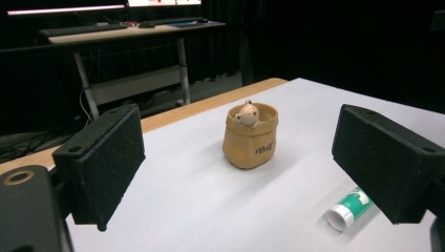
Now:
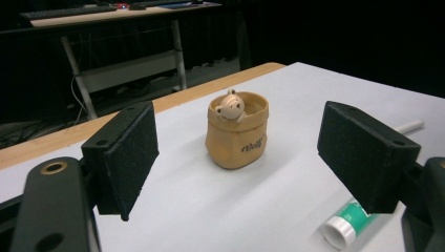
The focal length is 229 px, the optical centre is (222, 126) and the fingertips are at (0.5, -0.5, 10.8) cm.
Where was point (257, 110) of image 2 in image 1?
[268, 118]
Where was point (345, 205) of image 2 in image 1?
[346, 196]
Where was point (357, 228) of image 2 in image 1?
[355, 213]
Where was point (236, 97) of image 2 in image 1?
[252, 106]
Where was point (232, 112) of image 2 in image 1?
[249, 119]
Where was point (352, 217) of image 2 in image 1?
[350, 204]
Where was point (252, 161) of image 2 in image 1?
[264, 162]
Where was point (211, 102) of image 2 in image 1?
[229, 111]
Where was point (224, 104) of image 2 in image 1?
[243, 112]
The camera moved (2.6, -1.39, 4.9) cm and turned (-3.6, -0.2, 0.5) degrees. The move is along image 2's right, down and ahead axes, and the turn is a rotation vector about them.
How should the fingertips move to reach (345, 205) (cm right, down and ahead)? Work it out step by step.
In image 1: (346, 196)
Lens distortion: small
Without the rotation = (346, 196) rotated by (3.6, 0.2, -0.5) degrees = (345, 180)
Parallax in y = 180 - 205 = -25 px
Pixels from centre = 180 - 126 = 54 px
Depth = (focal length · move down - pixels from centre · move ahead) / parallax = (229 · (-1.39) - 54 · 4.9) / (-25) = (-318.31 - 264.6) / (-25) = -582.91 / (-25) = 23.3 cm
Right of the camera ≈ 12.7 cm
Down from the camera ≈ 8.1 cm
From the fingertips = (right, down, depth) - fingertips = (12.7, 8.1, 23.3) - (0.5, -0.5, 10.8) = (12.2, 8.6, 12.5) cm
Would closing now pinch that exact spot? no
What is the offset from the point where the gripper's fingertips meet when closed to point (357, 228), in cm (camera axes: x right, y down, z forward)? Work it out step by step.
In image 1: (355, 213)
Lens distortion: small
Without the rotation = (355, 213) rotated by (3.6, 0.2, -0.5) degrees = (354, 196)
Parallax in y = 196 - 228 = -32 px
Pixels from centre = 196 - 126 = 70 px
Depth = (focal length · move down - pixels from centre · move ahead) / parallax = (229 · (-1.39) - 70 · 4.9) / (-32) = (-318.31 - 343) / (-32) = -661.31 / (-32) = 20.7 cm
Right of the camera ≈ 12.4 cm
Down from the camera ≈ 9.3 cm
From the fingertips = (right, down, depth) - fingertips = (12.4, 9.3, 20.7) - (0.5, -0.5, 10.8) = (11.9, 9.8, 9.9) cm
Would closing now pinch that exact spot? no
